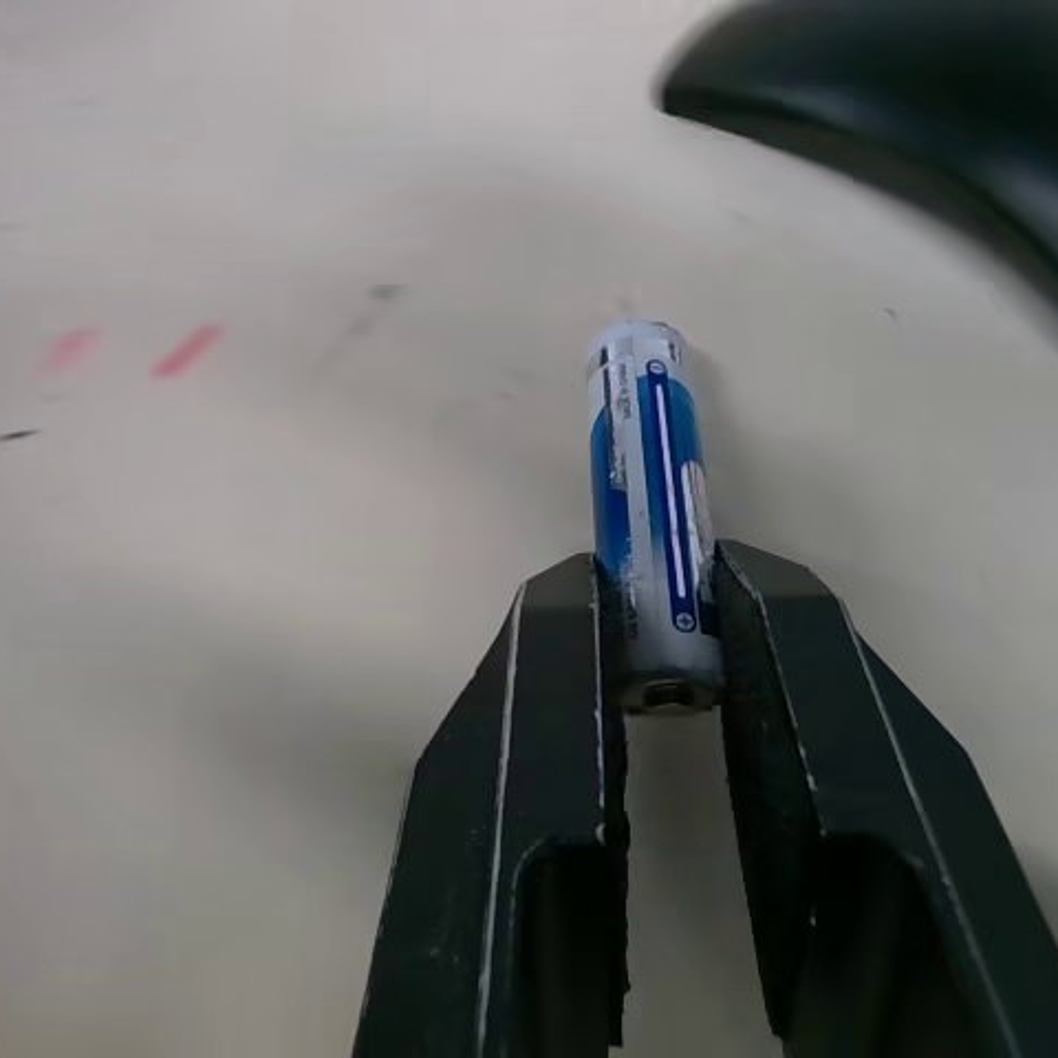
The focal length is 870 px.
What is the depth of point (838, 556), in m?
0.108
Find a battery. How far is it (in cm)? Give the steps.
Position in the image: (646, 452)
Opposite edges: (596, 520), (706, 512)
Size in pixels = sqrt((706 - 596)**2 + (520 - 512)**2) = 110 px
Physical size ~ 1.3 cm
Distance = focal length * physical size / size in pixels = 870 * 1.3 / 110 = 10.3 cm
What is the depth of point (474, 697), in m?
0.070
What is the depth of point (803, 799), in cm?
6.1
